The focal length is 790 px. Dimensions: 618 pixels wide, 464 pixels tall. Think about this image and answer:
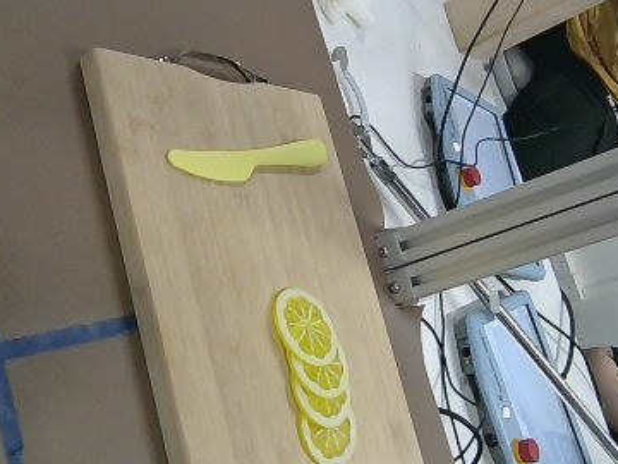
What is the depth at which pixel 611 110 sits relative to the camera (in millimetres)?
1568

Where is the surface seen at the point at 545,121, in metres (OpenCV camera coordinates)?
(0.455, -0.214, 1.510)

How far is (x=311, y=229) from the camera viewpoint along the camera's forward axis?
0.608m

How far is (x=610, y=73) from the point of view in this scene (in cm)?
157.2

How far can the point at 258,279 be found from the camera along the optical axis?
0.541 m

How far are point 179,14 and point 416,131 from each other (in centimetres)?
54.7

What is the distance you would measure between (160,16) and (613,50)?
1235mm

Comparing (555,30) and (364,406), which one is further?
(555,30)

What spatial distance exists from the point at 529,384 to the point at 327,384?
576mm

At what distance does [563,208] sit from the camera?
0.599m

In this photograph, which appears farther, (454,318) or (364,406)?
(454,318)

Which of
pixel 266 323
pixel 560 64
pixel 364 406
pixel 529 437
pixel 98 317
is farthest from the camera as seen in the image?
pixel 560 64

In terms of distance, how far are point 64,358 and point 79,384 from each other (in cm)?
1.6

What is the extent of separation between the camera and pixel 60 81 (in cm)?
48.6

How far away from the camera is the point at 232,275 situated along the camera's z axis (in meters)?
0.523

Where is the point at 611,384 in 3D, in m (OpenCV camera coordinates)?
(0.568, 0.285, 1.473)

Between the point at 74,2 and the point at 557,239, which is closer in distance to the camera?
the point at 74,2

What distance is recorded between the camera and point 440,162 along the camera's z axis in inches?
42.11

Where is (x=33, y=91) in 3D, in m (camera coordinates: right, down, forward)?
(-0.160, -0.082, 0.468)

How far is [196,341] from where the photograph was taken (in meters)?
0.481

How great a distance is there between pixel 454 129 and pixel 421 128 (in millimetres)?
49

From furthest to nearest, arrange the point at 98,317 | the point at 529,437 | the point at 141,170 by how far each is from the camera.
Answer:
the point at 529,437, the point at 141,170, the point at 98,317

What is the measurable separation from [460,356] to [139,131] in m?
0.592
